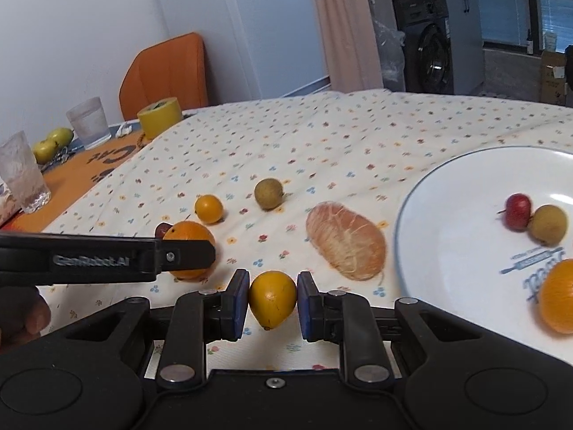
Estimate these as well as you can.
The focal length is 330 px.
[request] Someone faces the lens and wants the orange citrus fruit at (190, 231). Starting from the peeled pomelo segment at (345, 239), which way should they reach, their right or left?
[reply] right
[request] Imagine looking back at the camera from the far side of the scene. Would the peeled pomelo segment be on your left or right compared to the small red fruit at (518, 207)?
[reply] right
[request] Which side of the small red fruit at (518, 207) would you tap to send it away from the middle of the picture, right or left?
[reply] left
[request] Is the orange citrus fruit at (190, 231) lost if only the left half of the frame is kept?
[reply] no
